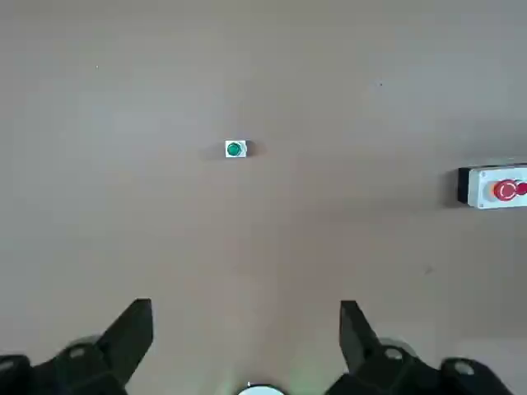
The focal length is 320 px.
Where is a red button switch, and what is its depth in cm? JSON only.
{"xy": [506, 189], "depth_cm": 56.0}
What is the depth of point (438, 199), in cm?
63.7
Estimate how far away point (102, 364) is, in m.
0.095
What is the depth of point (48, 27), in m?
0.579
